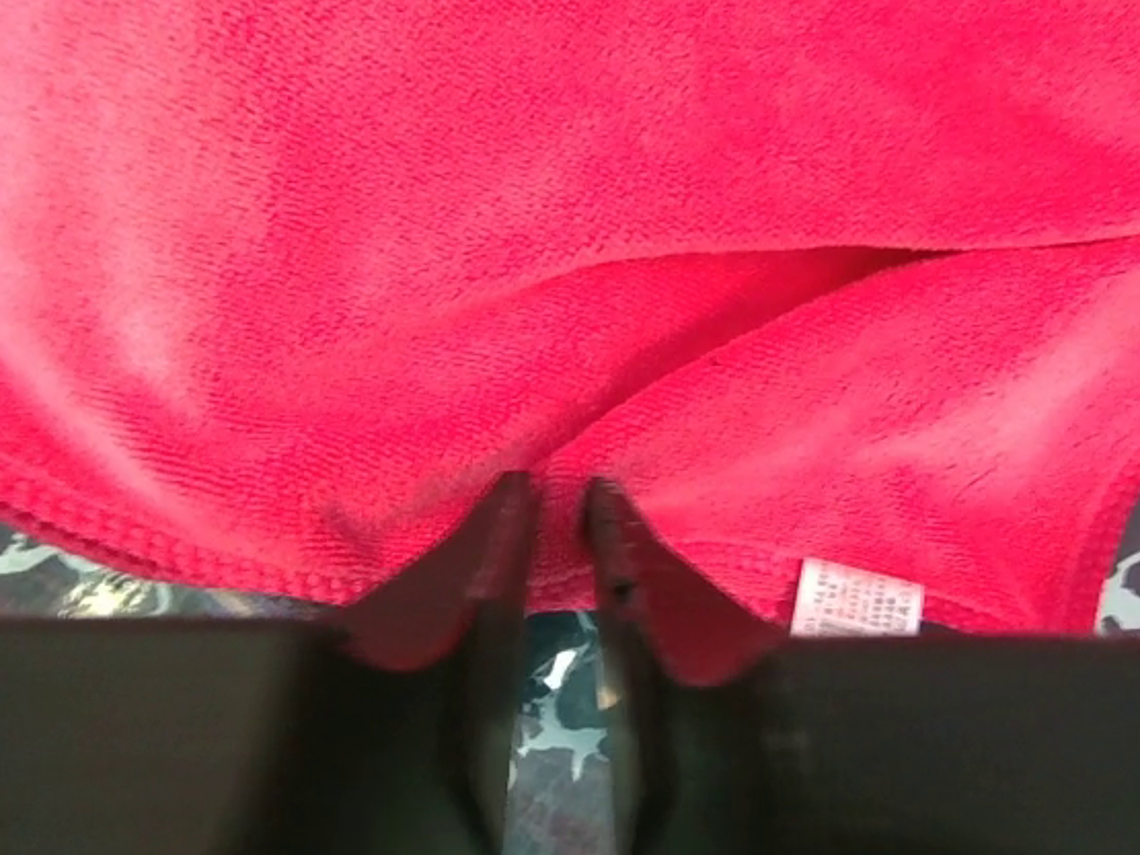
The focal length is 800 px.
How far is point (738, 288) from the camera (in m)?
0.149
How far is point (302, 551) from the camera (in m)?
0.144
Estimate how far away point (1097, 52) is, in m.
0.137
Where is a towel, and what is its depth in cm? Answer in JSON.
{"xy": [798, 216], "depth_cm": 13.7}
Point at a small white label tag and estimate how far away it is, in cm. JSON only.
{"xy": [843, 601], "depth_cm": 16.0}
